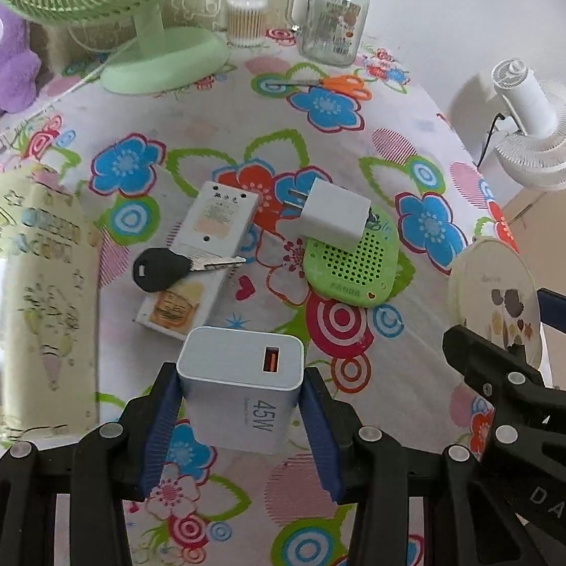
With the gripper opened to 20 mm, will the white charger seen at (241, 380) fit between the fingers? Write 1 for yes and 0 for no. 0
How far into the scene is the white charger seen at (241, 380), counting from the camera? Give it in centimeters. 10.7
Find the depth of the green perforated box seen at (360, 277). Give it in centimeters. 21.8
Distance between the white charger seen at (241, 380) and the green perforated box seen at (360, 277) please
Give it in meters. 0.149
